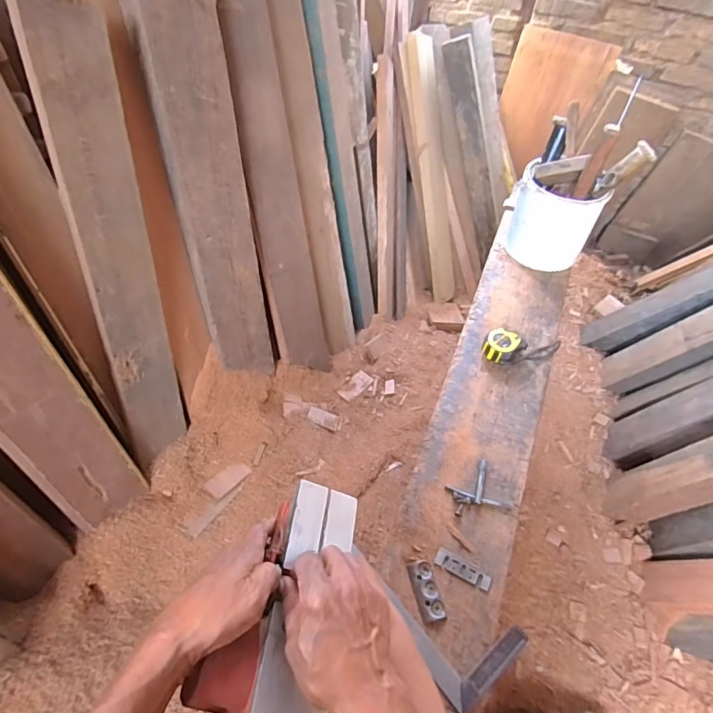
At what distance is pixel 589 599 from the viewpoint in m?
1.191

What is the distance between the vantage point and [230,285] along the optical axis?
0.962m

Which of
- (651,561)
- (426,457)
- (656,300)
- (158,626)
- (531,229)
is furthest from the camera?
(656,300)

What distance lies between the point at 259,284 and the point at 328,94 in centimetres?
42.8

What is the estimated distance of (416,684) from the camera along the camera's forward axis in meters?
0.527

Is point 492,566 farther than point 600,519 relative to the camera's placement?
No

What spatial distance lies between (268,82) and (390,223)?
2.381 feet

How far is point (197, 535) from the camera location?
89.0 cm

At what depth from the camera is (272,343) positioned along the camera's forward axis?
1134 millimetres

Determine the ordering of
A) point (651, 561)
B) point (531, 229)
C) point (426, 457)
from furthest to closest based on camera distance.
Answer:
point (651, 561), point (531, 229), point (426, 457)

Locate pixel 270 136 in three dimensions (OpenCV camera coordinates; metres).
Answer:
(-0.166, -0.424, 0.910)

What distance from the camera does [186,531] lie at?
2.910 ft

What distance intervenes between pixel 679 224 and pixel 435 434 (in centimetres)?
166.9

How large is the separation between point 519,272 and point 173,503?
878 mm

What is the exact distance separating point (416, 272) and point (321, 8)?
0.855 metres

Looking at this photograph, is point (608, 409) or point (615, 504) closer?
point (615, 504)

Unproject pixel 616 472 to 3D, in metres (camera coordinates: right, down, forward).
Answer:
(0.737, 0.330, 1.337)

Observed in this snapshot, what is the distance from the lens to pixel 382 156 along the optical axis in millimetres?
1383

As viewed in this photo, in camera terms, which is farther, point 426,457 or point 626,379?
point 626,379

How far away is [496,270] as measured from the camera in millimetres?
1068

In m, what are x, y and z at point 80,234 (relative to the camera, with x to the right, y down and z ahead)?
(-0.421, -0.186, 0.718)

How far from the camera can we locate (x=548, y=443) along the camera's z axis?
57.24 inches

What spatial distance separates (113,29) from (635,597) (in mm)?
1608
